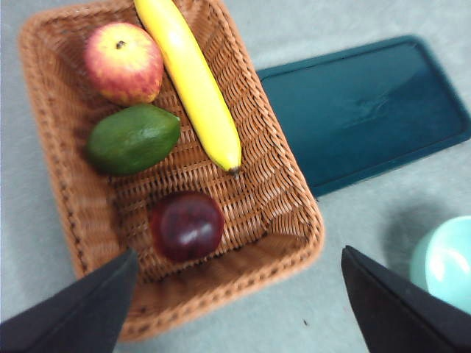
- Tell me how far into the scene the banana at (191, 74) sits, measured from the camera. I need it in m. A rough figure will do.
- approx. 0.32 m
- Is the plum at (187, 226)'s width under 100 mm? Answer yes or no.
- yes
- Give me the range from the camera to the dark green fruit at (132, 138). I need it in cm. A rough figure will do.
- approx. 28 cm
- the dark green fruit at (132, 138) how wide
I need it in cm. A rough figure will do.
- approx. 5 cm
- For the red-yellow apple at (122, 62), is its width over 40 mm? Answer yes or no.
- yes
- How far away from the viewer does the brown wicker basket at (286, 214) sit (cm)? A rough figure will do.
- approx. 31 cm
